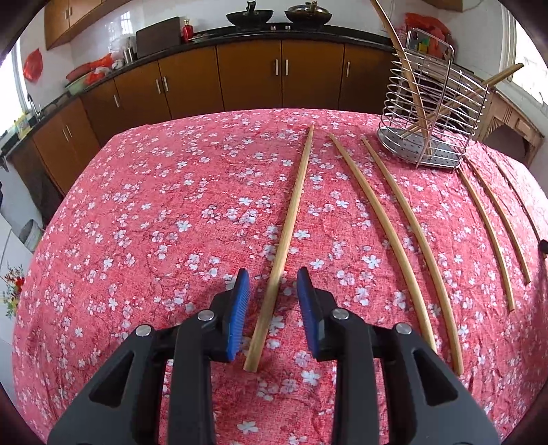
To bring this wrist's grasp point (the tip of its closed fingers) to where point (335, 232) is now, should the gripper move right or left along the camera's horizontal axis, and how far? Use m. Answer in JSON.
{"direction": "right", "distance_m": 0.045}

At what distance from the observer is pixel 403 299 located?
113mm

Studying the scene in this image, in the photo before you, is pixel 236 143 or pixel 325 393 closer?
pixel 325 393

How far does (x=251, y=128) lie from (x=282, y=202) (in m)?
0.140

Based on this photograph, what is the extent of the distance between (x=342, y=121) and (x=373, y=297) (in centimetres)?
24.7

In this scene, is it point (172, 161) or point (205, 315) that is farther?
point (172, 161)

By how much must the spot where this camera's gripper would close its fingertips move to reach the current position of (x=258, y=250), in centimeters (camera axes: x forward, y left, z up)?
(1.0, 1.0, 1.6)

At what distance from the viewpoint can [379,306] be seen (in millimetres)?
112

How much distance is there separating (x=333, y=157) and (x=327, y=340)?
0.188 meters

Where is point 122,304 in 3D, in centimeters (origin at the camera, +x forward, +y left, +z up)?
(11.2, 10.6, -5.8)

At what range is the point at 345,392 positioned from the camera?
0.128 feet

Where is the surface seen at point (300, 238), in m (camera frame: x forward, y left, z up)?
(0.146, -0.019, -0.011)

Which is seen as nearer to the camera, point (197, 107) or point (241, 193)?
point (241, 193)

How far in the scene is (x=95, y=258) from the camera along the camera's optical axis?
13.4 centimetres

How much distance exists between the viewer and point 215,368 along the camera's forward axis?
0.304ft

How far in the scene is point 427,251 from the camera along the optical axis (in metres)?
0.129

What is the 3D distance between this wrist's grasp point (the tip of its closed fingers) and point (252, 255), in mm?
20

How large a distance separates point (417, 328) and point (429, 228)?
3.56 inches

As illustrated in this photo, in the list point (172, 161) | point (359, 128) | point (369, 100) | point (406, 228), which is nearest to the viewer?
point (406, 228)

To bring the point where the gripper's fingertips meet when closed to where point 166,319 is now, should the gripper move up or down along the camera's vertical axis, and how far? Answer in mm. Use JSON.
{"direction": "down", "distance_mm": 26}

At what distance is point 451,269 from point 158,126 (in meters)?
0.417

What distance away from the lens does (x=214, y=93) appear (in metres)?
1.097

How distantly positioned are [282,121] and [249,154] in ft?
0.302

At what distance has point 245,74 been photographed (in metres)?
1.018

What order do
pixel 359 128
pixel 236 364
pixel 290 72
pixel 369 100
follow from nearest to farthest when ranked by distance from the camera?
pixel 236 364, pixel 359 128, pixel 290 72, pixel 369 100

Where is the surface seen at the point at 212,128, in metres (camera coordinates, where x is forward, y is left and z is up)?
(0.259, 0.083, 0.128)

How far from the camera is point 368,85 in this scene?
1050 millimetres
